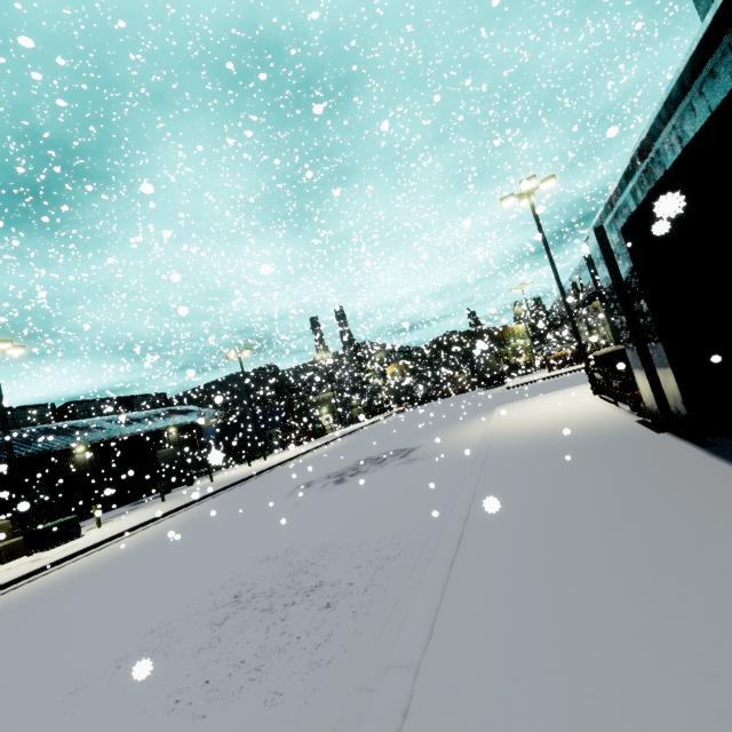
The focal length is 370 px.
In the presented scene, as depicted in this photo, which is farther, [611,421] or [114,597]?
[611,421]

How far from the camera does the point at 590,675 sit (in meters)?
2.75

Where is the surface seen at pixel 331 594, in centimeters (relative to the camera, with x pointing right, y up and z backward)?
(-54, -354, -567)

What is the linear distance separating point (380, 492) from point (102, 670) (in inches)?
279

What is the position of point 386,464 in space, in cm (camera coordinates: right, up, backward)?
(83, -408, -1510)

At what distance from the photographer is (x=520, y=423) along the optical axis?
1409cm

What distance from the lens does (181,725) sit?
3.80 m

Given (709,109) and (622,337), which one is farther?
(622,337)

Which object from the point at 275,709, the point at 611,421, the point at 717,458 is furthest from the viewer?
the point at 611,421

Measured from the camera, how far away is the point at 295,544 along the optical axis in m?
8.42

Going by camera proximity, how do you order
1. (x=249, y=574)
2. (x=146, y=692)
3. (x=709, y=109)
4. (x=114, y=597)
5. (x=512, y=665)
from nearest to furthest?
1. (x=512, y=665)
2. (x=709, y=109)
3. (x=146, y=692)
4. (x=249, y=574)
5. (x=114, y=597)

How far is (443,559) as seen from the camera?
16.6 ft

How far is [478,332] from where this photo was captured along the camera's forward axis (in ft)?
197

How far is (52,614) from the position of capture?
334 inches

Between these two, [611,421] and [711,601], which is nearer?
[711,601]

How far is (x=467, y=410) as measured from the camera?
2797 cm

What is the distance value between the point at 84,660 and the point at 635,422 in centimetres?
1246

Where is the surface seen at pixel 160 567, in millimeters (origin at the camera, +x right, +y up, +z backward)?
(-5452, -5360, -9719)

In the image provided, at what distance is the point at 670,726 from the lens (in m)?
2.24

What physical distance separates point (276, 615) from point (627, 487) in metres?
5.76

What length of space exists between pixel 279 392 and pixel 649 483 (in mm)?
45800

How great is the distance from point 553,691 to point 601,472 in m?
5.00

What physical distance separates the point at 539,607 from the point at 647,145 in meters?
6.28
